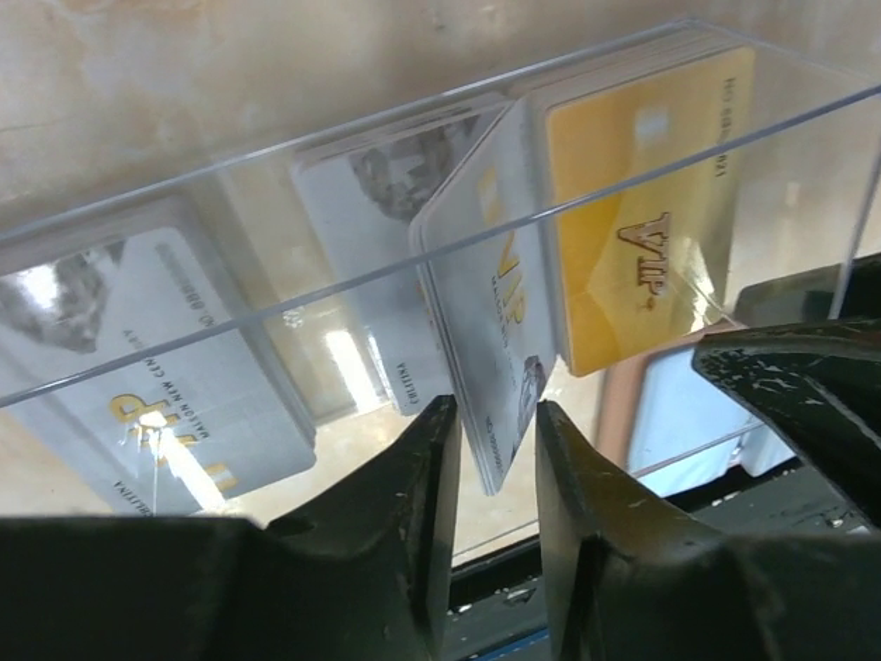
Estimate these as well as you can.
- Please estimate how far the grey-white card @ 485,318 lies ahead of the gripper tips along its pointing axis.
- 1.0 centimeters
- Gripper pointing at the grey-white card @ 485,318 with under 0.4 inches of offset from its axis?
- nope
